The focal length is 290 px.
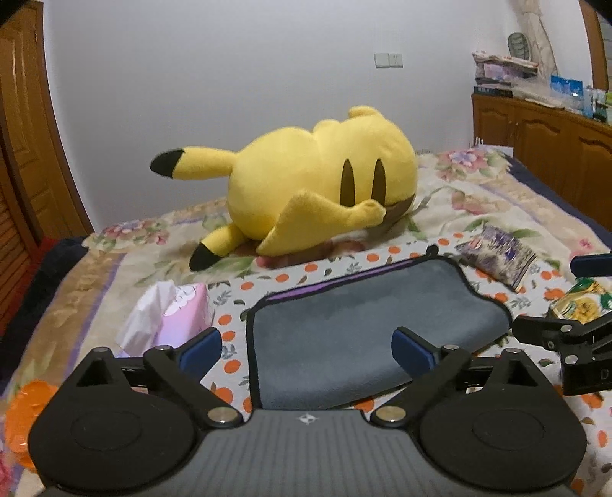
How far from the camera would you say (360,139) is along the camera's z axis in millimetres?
495

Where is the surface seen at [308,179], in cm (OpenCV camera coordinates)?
(-0.1, -14.8, 48.5)

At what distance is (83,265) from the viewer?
1.839 ft

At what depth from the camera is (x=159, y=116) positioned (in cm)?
125.2

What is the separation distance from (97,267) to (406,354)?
0.711 m

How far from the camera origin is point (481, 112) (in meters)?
1.392

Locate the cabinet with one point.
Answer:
(542, 149)

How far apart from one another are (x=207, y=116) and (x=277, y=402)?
1506 millimetres

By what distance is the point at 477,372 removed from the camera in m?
0.084

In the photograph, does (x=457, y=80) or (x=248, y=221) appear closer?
(x=248, y=221)

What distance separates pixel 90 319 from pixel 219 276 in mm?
280

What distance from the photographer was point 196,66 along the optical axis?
1145mm

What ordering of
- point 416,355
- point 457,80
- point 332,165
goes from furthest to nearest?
point 457,80, point 332,165, point 416,355

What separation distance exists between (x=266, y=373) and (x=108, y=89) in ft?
5.722

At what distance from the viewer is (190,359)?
11.1 centimetres

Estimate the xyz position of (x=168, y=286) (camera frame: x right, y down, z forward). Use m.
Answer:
(-0.179, 0.029, 0.332)

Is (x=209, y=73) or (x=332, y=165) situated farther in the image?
(x=209, y=73)

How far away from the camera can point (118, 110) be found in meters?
1.162
